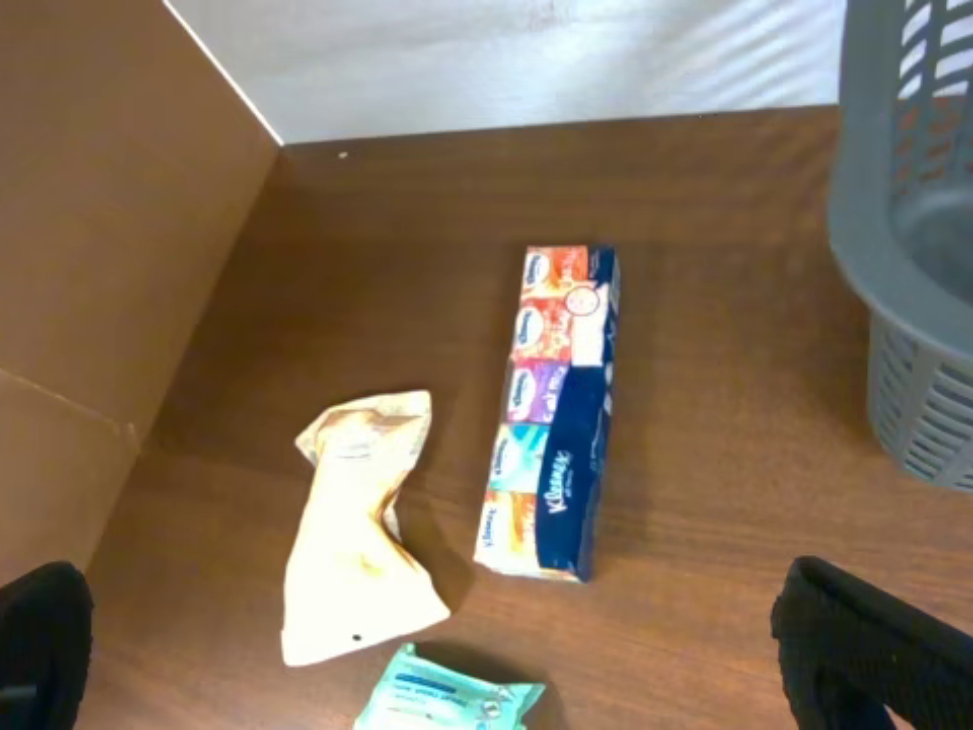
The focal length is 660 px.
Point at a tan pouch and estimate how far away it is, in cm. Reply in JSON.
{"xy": [361, 599], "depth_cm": 51.9}
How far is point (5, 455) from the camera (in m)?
0.590
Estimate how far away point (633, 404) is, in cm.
52.8
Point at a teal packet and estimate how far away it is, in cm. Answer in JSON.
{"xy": [428, 698], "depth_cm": 45.1}
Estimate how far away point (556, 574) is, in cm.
45.8
